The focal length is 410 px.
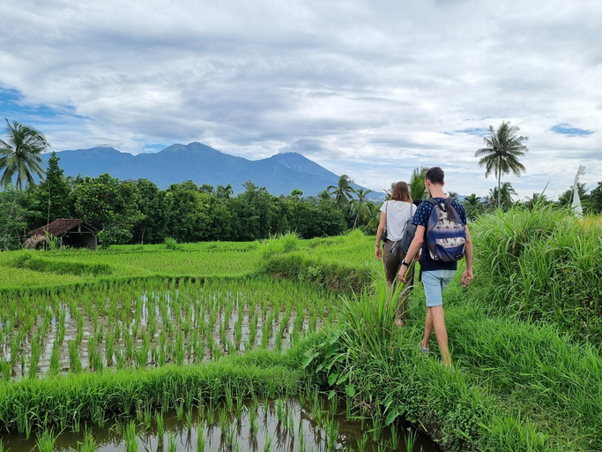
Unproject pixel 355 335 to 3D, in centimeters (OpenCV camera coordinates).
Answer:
(49, 98, 369)

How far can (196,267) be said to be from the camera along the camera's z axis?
1242cm

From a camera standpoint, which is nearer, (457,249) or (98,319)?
(457,249)

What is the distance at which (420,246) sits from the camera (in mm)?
3537

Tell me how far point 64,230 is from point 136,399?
62.8ft

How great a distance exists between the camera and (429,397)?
9.71 feet

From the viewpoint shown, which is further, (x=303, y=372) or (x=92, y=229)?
(x=92, y=229)

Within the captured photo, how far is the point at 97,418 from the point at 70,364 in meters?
1.31

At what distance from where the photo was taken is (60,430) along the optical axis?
3078 mm

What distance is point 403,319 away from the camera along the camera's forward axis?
453 cm

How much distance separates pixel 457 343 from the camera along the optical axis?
3854 millimetres

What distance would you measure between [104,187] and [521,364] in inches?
791

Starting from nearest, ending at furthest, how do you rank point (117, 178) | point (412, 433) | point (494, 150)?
point (412, 433), point (117, 178), point (494, 150)

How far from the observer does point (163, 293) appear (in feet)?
26.9

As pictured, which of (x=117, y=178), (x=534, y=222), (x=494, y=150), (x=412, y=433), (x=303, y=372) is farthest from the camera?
(x=494, y=150)

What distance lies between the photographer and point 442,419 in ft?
9.33

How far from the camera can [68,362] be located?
14.5 ft

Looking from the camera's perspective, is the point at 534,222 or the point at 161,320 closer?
the point at 534,222

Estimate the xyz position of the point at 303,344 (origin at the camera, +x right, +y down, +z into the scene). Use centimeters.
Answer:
(3, 119, 410)

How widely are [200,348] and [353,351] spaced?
1891mm

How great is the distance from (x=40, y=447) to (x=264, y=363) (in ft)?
6.39

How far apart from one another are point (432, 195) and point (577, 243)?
166cm

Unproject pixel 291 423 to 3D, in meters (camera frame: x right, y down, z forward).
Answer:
(-0.07, 1.49, 3.09)
